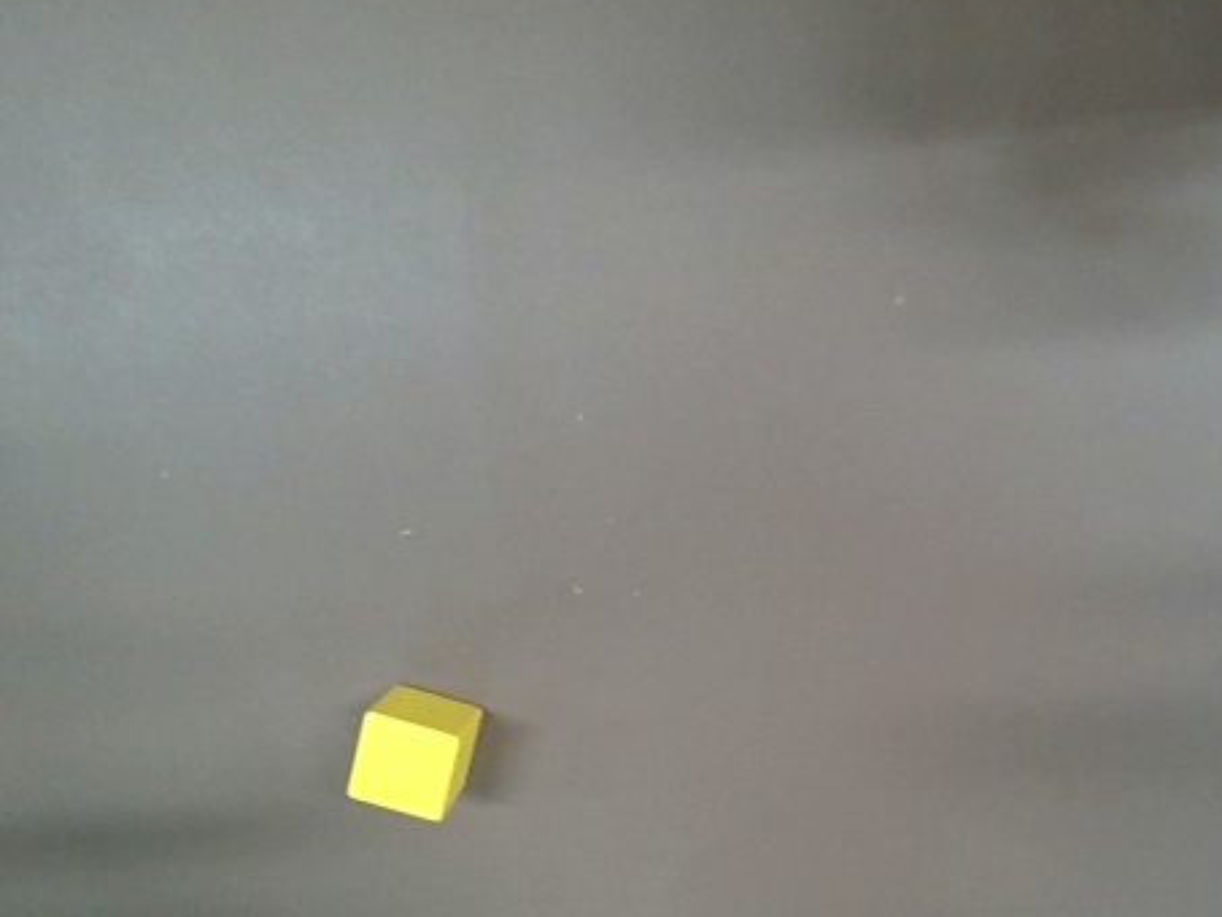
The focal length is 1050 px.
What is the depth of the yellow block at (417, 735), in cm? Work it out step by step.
Real size ≈ 6.1 cm
Edges: (398, 809), (429, 694)
Size in the image = sqrt((429 - 398)^2 + (809 - 694)^2) = 119 px
Depth = focal length * real size / size in the image = 1050 * 6.1 / 119 = 53.8 cm
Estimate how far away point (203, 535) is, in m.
0.556
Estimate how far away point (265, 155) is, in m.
0.516
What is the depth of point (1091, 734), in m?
0.574
